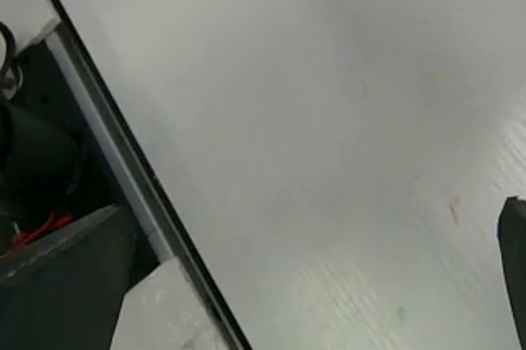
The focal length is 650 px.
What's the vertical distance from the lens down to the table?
It's 31cm up.
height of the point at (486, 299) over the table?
It's 0cm up.
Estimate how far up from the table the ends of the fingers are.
I'd estimate 17cm.
